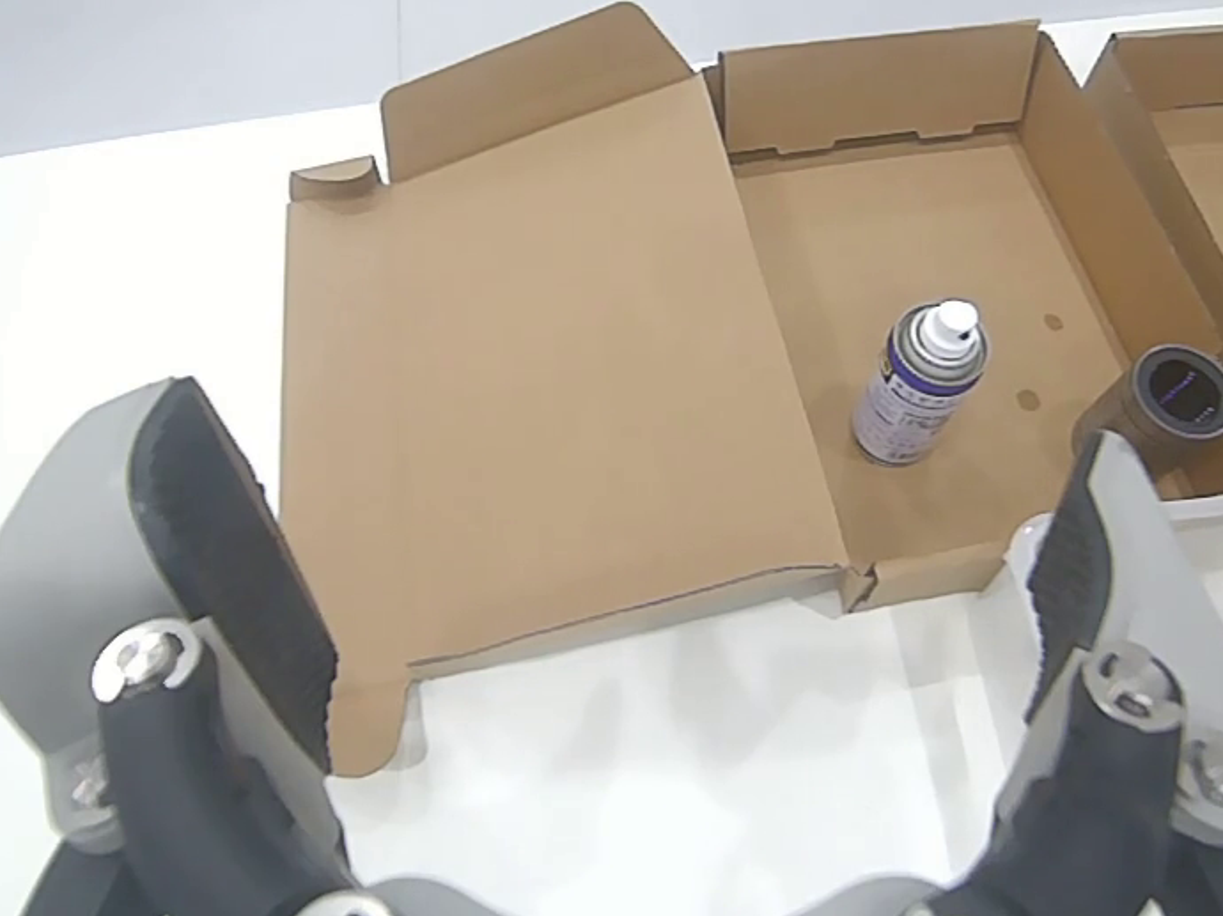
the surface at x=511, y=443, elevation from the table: 3.0 cm
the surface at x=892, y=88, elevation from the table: 4.0 cm
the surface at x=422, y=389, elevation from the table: 1.8 cm
